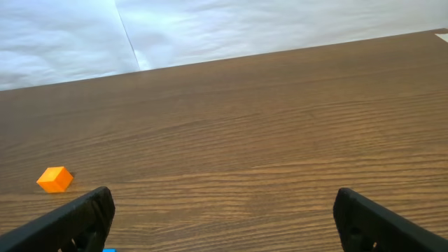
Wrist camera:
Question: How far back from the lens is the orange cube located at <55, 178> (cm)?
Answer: 31.7

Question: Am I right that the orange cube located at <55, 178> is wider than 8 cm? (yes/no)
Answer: No

